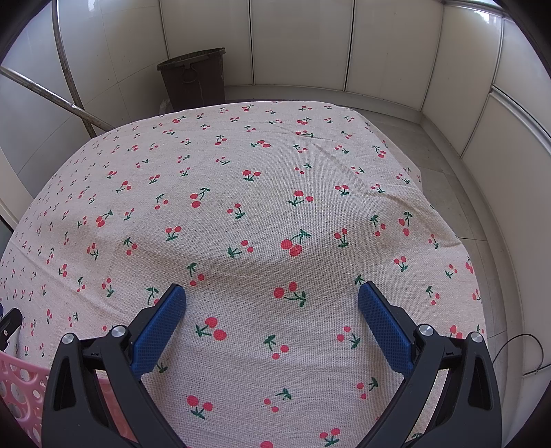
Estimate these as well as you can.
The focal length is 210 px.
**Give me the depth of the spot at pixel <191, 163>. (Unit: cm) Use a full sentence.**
The camera is separated from the spot at pixel <191, 163> by 17.5cm.

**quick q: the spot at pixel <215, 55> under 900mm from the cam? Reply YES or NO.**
YES.

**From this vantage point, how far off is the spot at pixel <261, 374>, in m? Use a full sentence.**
The camera sees the spot at pixel <261, 374> at a depth of 0.089m.

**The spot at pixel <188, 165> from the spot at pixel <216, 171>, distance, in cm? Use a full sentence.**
A string stretched from the spot at pixel <188, 165> to the spot at pixel <216, 171> would measure 3.2cm.

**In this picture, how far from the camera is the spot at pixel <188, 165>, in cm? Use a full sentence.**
The camera is separated from the spot at pixel <188, 165> by 17.4cm.

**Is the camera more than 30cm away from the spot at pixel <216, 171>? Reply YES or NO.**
NO.

